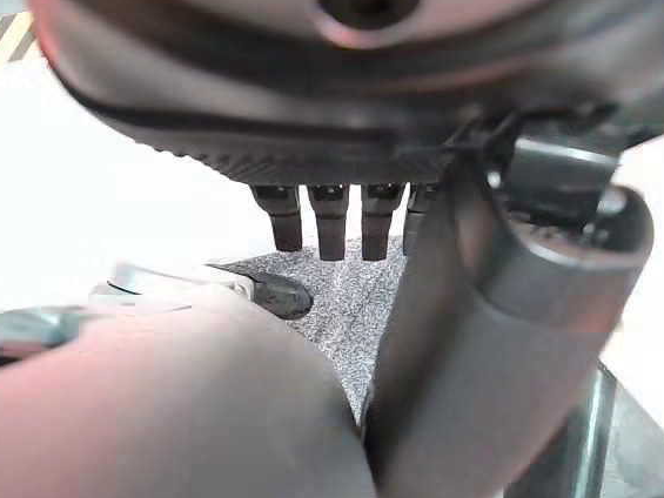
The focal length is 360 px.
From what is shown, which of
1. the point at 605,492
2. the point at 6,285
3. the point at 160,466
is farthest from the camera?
the point at 6,285

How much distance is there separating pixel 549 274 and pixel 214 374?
2.98 inches

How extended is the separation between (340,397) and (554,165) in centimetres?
8.7

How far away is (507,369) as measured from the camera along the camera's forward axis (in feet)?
0.20

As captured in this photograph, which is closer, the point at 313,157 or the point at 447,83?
the point at 447,83

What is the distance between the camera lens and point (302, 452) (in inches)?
3.14

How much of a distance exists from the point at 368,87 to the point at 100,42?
0.04m

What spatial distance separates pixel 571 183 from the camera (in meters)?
0.05

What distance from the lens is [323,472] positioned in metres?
0.08

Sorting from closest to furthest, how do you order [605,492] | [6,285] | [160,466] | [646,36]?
[646,36] → [160,466] → [605,492] → [6,285]

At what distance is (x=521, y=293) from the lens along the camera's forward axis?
0.175 feet

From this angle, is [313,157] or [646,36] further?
[313,157]

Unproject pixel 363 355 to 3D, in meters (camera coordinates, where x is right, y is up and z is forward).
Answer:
(0.056, -0.185, 0.602)

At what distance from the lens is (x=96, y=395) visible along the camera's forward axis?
0.235 feet

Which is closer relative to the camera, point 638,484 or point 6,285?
point 638,484

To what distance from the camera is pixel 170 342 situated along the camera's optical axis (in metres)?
0.09

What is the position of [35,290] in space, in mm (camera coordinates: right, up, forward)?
(-453, -66, 582)

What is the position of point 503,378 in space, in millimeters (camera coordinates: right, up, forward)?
(31, -23, 61)

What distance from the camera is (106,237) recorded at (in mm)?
601

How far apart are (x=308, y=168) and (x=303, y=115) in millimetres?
22

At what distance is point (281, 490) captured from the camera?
71 mm

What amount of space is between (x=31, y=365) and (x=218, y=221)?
1.808ft

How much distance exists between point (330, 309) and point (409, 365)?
544 mm
